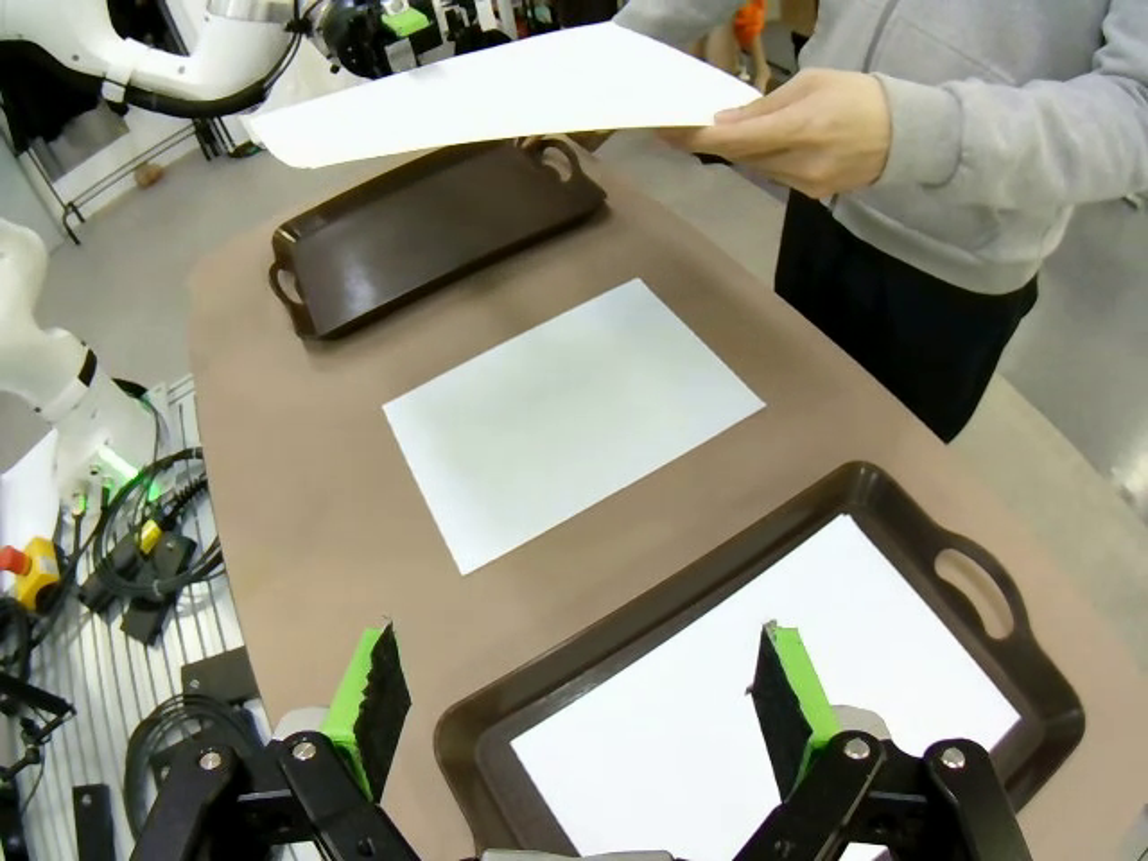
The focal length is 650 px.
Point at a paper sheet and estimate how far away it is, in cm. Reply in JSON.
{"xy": [587, 402], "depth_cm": 57.9}
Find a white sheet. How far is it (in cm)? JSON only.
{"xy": [639, 766], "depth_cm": 39.3}
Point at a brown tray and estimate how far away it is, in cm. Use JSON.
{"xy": [508, 815], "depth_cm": 38.4}
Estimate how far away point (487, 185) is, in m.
0.813
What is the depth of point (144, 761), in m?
0.555
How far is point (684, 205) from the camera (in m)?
2.192
